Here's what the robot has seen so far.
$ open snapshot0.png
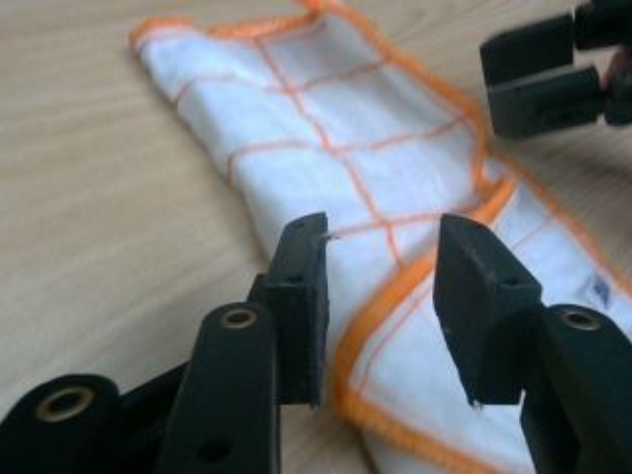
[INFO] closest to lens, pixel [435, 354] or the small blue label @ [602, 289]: pixel [435, 354]
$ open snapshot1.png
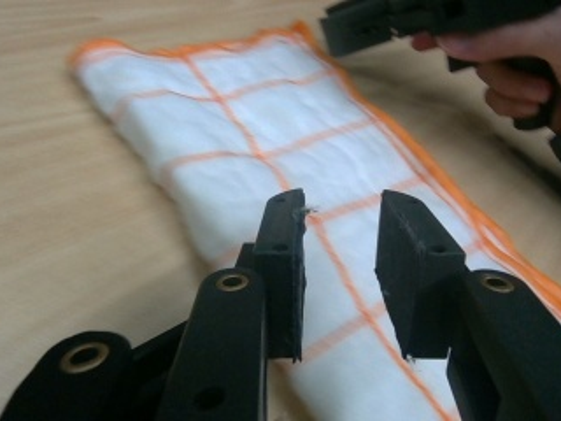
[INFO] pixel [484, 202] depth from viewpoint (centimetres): 21.8
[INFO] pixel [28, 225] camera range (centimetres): 14.5
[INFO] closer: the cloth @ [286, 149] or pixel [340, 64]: cloth @ [286, 149]
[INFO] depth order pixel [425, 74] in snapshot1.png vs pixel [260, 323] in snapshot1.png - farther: pixel [425, 74] in snapshot1.png
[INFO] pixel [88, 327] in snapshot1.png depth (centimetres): 12.9
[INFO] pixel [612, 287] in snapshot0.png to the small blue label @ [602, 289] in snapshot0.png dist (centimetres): 0.8
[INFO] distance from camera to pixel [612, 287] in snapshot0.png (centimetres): 19.4
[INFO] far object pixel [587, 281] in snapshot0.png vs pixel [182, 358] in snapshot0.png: pixel [587, 281] in snapshot0.png
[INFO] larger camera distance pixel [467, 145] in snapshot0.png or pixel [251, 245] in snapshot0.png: pixel [467, 145] in snapshot0.png
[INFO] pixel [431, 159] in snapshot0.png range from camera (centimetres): 21.1
